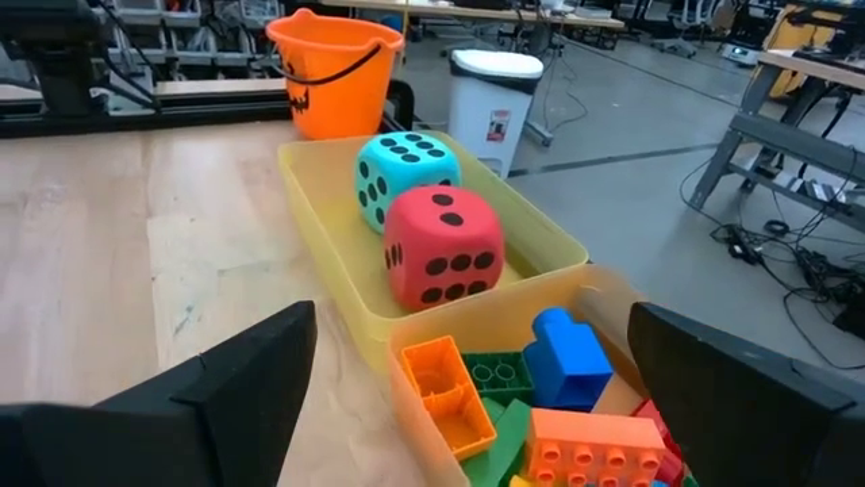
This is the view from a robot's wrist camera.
- How far ahead along the tool axis is the yellow tray at (316, 163) from the TCP? Tell me briefly.
- 349 mm ahead.
- Along the viewing direction, how far away is the cyan die at (407, 161)? Answer in a sentence.
- It's 392 mm away.
- What left-right shift would put the TCP in line with the green plastic building brick at (496, 369)? Tell me briefly.
- About 31 mm to the right.
- Figure out the three-component gripper-frame offset to the orange brick at (602, 451). Answer in a sentence.
- Travel 72 mm to the right, 116 mm down and 70 mm forward.
- My camera shows the green plastic building brick at (496, 369); should I move up or down in this frame to point straight at it? Answer in a sentence.
- That's a move down.
- Would you say the yellow tray at (316, 163) is left or right of the gripper? Tell me briefly.
- left
- Would a 110 mm advance of the TCP along its approach vector fall short of the green plastic building brick at (496, 369)? Write 1 for yes and 0 for no.
- 1
